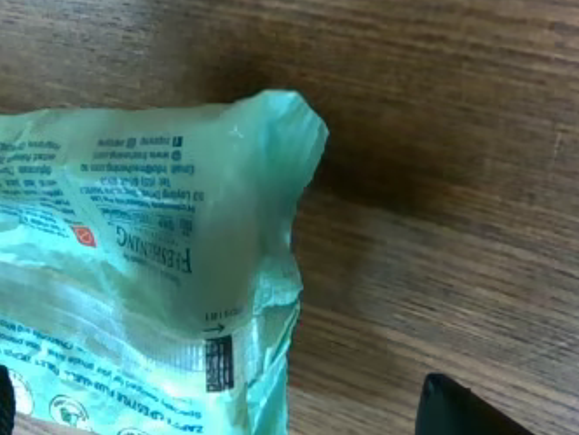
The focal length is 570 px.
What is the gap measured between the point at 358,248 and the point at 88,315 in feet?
0.179

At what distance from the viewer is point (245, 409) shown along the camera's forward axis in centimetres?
10.0

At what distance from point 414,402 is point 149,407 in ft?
0.178

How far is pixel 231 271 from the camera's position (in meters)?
0.091

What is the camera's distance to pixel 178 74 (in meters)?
0.112

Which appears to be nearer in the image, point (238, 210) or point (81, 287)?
point (238, 210)

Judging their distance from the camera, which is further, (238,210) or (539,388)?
(539,388)

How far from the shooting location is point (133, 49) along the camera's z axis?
4.48 inches

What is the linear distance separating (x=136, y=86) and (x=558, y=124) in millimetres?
79

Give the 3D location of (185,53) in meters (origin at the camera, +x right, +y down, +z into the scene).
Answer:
(-0.021, -0.033, 0.110)

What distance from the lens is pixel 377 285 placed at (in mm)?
115

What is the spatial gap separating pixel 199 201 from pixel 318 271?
0.126 ft

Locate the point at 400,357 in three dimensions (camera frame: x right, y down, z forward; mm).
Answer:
(22, 28, 119)

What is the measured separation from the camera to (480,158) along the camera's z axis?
0.100m

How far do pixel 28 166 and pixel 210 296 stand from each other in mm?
41

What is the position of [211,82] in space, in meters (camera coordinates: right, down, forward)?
(-0.016, -0.027, 0.111)

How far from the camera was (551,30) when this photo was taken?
9.0 centimetres

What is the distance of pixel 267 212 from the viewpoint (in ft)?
0.303

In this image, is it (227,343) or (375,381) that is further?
(375,381)

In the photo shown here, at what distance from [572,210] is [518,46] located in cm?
2.8

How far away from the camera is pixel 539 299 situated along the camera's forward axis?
0.106 m
